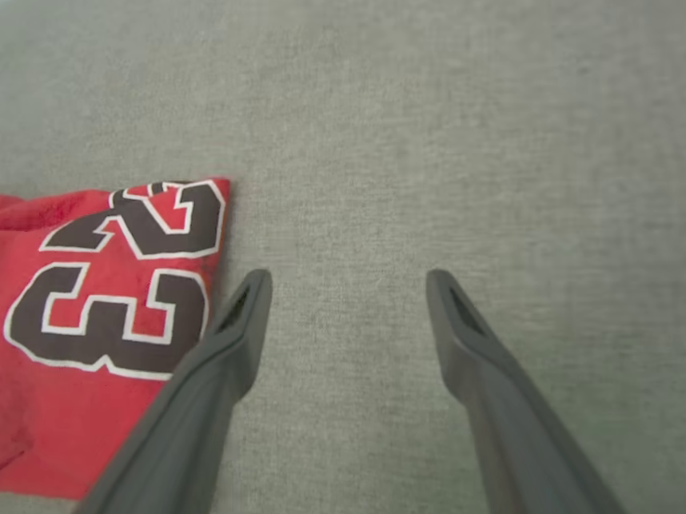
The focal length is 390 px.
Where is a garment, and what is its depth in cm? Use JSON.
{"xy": [21, 304], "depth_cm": 15.6}
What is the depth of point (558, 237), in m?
0.14
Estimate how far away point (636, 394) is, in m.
0.12
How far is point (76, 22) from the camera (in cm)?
32.0
